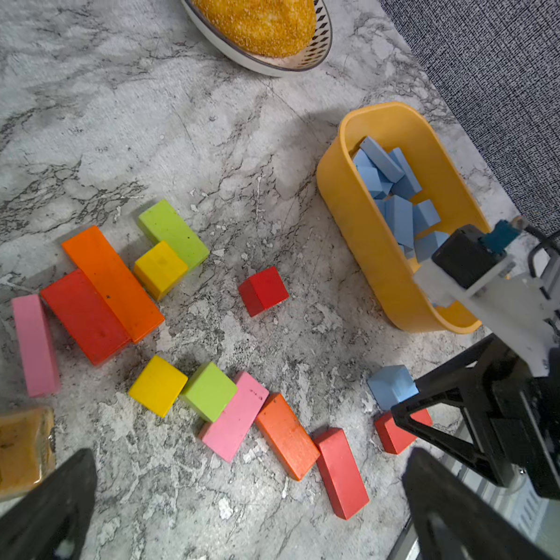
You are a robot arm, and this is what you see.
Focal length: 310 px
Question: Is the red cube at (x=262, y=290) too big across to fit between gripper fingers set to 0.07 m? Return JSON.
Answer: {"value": false}

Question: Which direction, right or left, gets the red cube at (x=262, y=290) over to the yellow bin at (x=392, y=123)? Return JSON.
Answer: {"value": "right"}

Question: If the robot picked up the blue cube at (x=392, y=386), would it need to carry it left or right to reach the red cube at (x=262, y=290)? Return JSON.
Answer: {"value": "left"}

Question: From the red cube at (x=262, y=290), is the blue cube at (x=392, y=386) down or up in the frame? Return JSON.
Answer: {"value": "down"}

